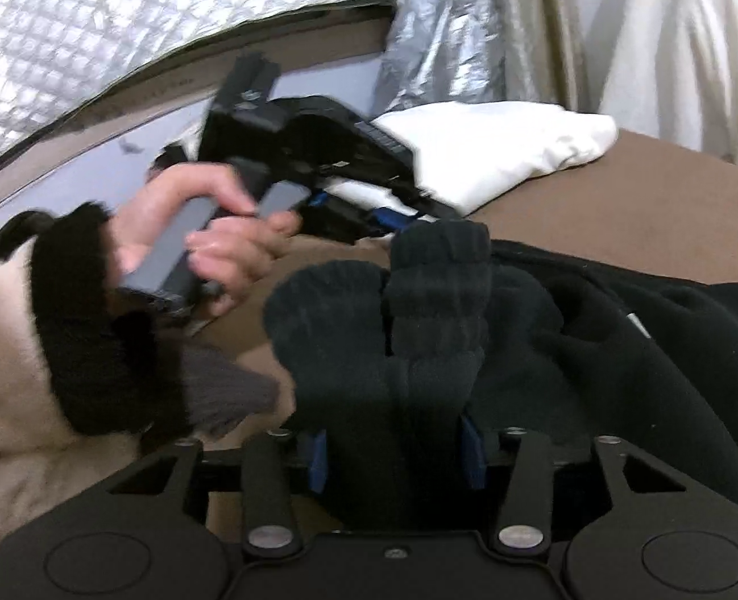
the spot at (341, 73) → the spot at (667, 274) length (metres) = 0.92
the spot at (407, 471) vs the spot at (675, 65) farther = spot at (675, 65)
the spot at (341, 73) distance to camera (metres) = 0.99
depth of the spot at (398, 81) (metres) = 1.02
the spot at (600, 185)/the spot at (667, 274) closer to camera = spot at (667, 274)
